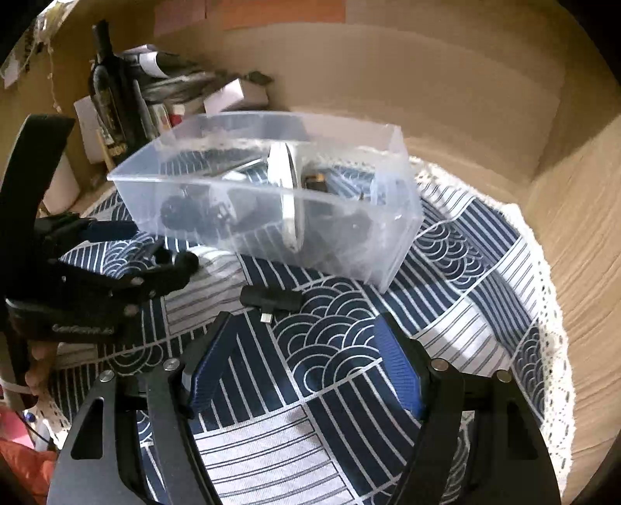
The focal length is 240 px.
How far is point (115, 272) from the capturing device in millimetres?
177

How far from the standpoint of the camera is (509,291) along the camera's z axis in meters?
0.17

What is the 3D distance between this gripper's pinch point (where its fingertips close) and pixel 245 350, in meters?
0.05

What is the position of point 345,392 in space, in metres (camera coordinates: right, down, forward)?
(0.024, 0.082, 0.127)

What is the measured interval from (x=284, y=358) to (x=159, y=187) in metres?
0.15

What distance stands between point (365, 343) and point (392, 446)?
0.07m

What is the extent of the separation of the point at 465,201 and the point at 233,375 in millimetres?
289

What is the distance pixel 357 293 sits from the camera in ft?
0.57

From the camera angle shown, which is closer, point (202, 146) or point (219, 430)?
point (219, 430)

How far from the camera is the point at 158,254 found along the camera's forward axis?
0.17 metres

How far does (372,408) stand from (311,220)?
122 mm

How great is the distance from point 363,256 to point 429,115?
0.821 feet

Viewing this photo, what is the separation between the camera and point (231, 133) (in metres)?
0.28

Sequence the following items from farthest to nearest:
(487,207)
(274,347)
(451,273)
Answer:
(487,207) → (451,273) → (274,347)

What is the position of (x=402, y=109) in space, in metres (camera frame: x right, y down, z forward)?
(0.134, -0.202, 0.262)

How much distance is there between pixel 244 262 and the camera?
0.19 meters

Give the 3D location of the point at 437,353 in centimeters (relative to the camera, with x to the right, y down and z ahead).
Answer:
(9.3, 6.7, 13.9)

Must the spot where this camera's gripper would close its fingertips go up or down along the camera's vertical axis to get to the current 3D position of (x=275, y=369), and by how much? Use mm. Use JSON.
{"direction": "down", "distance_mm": 33}

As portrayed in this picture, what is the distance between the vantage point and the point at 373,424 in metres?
0.11

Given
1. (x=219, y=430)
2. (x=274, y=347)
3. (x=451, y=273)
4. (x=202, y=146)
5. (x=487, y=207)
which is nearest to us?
(x=219, y=430)

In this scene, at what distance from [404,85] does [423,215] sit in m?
0.24

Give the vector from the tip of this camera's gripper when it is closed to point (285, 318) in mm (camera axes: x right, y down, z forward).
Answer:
(-15, 5, 31)

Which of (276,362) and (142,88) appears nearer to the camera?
(276,362)

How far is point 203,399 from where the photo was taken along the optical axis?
0.221ft

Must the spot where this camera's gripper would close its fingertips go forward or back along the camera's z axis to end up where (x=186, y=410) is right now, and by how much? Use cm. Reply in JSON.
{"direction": "back", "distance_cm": 7.1}

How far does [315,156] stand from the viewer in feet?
0.95

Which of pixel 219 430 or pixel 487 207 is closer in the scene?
pixel 219 430
